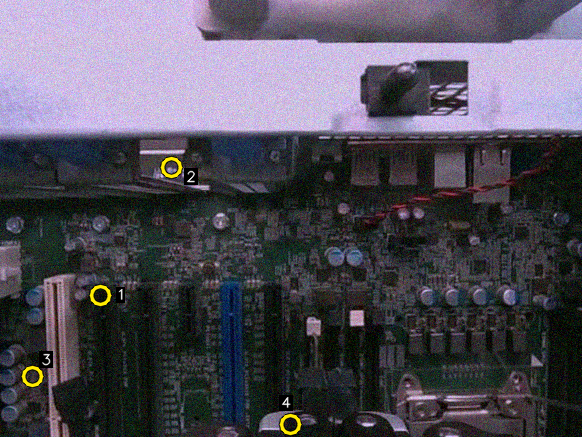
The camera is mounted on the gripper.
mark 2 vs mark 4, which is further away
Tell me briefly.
Mark 2 is more distant.

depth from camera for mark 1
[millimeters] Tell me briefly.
Somewhere near 228 mm.

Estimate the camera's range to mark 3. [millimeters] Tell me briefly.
I'd estimate 237 mm.

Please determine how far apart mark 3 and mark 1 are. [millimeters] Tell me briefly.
About 59 mm apart.

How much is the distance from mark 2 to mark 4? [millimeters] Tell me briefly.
74 mm or so.

